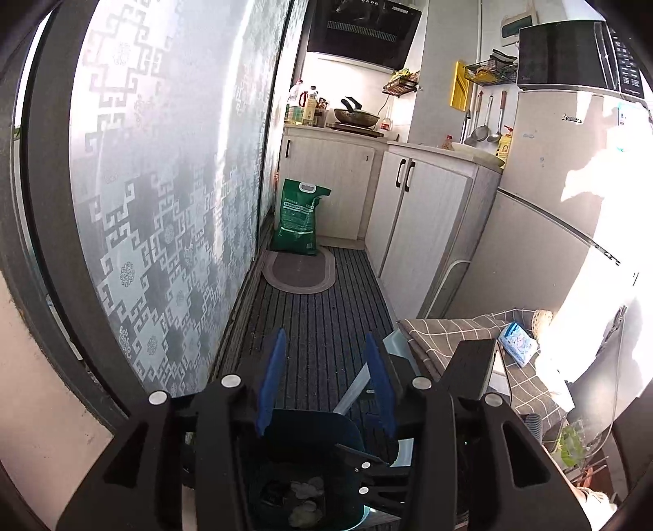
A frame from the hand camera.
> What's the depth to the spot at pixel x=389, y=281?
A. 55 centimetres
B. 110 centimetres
B. 110 centimetres
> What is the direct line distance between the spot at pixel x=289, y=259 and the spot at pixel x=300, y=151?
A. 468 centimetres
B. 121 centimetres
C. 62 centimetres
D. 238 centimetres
C. 62 centimetres
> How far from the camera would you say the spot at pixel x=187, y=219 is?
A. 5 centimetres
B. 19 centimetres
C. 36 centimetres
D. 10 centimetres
C. 36 centimetres
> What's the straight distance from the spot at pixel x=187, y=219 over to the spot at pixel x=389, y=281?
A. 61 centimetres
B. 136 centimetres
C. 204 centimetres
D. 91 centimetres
D. 91 centimetres
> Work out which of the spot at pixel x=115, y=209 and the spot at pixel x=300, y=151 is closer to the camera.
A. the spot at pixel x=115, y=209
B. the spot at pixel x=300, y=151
A. the spot at pixel x=115, y=209
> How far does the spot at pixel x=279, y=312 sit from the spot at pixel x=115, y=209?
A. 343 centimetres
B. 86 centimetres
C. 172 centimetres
B. 86 centimetres
